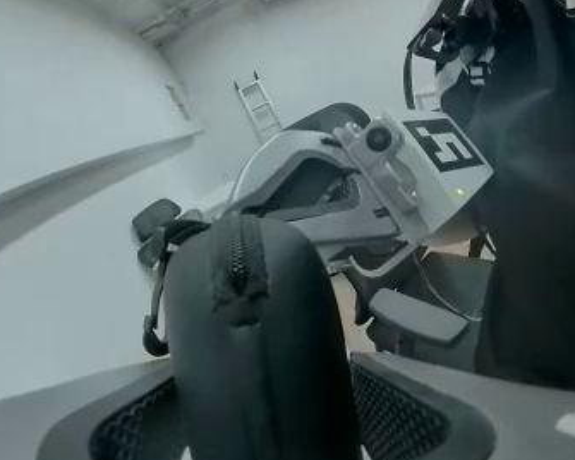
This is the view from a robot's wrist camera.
what is distance between the spot at pixel 251,273 and the spot at pixel 174,115
Measure in meters. A rough figure will do. Answer in JSON.
=> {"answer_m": 3.1}
Which is nearer in depth, the spot at pixel 191,143 or the case at 272,453? Answer in JSON.
=> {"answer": "case at 272,453"}
Along the viewing direction, how far away is the spot at pixel 174,115? Measure in meters. A rough figure will do. Answer in JSON.
=> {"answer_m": 2.6}
